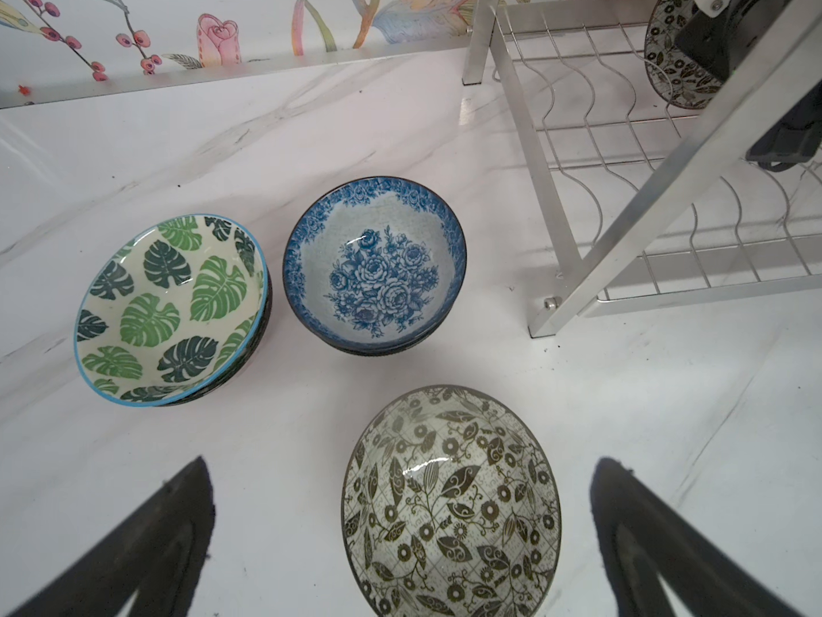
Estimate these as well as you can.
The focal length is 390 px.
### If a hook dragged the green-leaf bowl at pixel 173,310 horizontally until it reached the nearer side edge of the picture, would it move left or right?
Left

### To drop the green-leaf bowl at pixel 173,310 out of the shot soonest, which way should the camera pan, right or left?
Right

